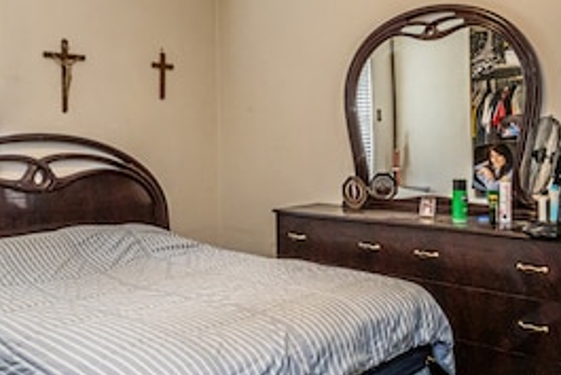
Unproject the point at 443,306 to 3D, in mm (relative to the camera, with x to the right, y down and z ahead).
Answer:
(807, 582, 3229)

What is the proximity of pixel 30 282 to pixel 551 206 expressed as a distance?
2.47 metres

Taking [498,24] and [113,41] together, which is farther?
[113,41]

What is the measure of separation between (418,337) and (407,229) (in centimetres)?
78

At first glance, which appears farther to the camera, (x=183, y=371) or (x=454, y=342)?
(x=454, y=342)

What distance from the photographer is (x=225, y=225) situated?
488 centimetres

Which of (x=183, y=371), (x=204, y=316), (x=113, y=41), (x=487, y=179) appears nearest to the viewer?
(x=183, y=371)

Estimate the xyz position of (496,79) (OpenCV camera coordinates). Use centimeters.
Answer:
(115, -59, 340)

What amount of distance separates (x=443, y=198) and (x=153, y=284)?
1741 millimetres

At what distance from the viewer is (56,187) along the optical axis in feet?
12.3

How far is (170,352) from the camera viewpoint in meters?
1.99

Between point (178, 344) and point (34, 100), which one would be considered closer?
point (178, 344)

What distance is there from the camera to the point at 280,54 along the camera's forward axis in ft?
14.6

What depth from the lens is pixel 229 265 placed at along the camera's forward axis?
3.28 meters

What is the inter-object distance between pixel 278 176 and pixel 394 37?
4.27ft

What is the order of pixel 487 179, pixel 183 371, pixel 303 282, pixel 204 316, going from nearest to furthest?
pixel 183 371
pixel 204 316
pixel 303 282
pixel 487 179

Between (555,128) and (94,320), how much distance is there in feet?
7.67

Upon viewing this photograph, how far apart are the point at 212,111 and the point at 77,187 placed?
4.45 feet

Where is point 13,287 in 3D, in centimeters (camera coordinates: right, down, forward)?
(-123, 45, 287)

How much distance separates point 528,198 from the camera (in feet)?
10.8

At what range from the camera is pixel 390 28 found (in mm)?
3790

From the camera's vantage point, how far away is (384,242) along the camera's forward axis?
3.48 metres

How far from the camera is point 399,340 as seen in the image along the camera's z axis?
2.60m
